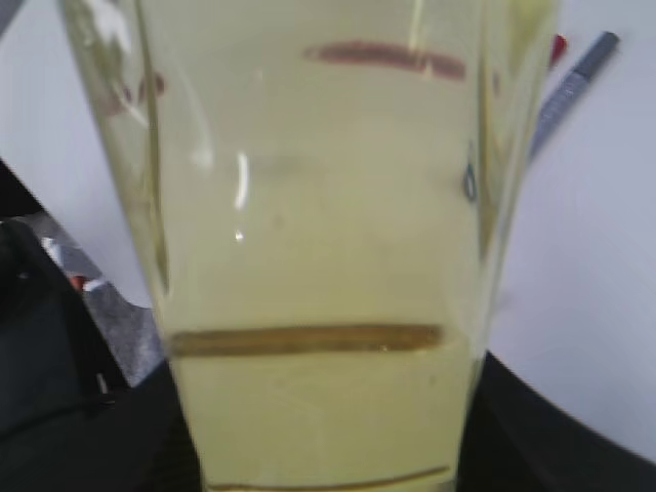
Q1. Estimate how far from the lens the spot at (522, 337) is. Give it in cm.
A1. approx. 31.2 centimeters

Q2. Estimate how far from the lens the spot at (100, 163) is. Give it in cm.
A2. approx. 54.9 centimeters

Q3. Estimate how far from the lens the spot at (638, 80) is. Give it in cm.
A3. approx. 32.7 centimeters

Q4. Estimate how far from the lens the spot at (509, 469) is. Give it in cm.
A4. approx. 7.0 centimeters

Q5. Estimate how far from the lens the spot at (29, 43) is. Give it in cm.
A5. approx. 68.3 centimeters

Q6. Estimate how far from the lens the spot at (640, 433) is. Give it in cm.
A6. approx. 27.4 centimeters

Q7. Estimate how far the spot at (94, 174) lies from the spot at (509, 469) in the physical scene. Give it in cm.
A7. approx. 56.2 centimeters

